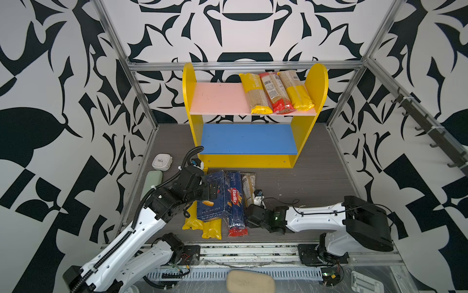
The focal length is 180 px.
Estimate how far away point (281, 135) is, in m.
0.98
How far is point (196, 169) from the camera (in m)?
0.57
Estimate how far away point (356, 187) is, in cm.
99.9
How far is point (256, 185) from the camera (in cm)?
95.6
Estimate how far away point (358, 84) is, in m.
1.00
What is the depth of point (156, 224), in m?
0.45
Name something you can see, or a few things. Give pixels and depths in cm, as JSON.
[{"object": "yellow end spaghetti bag", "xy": [300, 98], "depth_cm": 71.9}, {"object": "red end spaghetti bag", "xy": [277, 93], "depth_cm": 72.9}, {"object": "white round device", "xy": [161, 162], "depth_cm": 100.1}, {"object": "white plastic clip", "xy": [360, 283], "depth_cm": 67.7}]
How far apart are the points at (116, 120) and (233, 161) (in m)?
0.62
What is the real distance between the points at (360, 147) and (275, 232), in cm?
71.4
